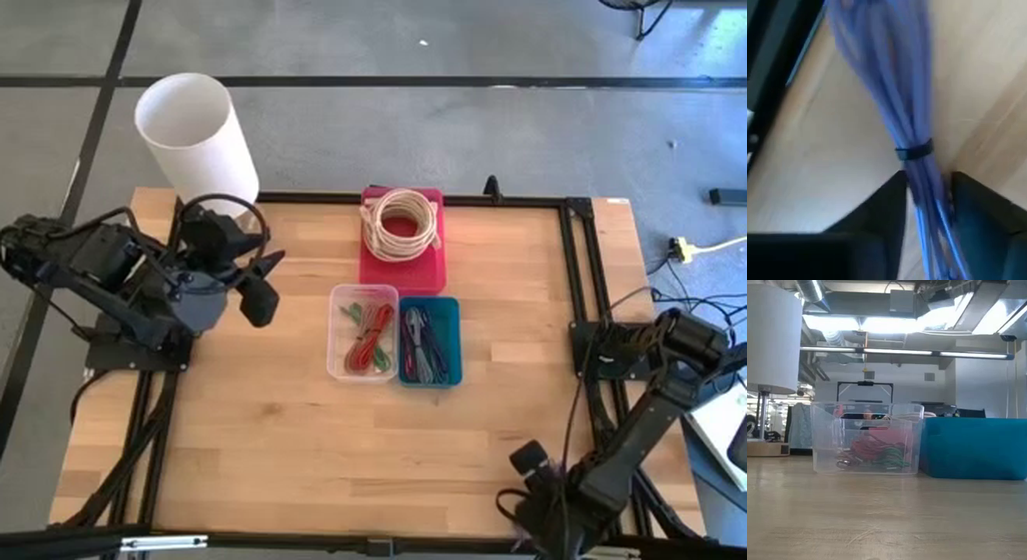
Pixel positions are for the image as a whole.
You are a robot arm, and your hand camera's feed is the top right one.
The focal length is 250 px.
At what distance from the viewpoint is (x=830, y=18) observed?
9.2 centimetres

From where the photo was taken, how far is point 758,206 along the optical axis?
0.411 feet

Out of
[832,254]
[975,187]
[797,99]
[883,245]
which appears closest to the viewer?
[832,254]

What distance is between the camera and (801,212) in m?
0.123

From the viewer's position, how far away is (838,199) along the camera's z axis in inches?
4.66

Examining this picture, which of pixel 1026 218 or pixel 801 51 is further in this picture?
pixel 801 51

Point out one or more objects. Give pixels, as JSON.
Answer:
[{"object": "black tie", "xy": [913, 150]}]

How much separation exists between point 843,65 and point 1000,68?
0.059 metres

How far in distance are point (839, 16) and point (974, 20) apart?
0.048 meters

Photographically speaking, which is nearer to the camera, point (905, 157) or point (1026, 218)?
point (1026, 218)

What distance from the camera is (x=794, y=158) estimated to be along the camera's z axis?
11.5 centimetres

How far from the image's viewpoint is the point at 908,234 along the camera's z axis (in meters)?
0.113

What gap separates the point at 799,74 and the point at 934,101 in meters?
0.054

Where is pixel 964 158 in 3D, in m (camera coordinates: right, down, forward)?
(0.033, 0.008, 0.105)

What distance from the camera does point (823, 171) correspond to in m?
0.115

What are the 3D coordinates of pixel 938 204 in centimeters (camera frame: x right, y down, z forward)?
(2.0, 2.6, 10.0)

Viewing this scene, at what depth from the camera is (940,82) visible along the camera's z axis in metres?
0.096

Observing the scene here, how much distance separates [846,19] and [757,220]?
102mm
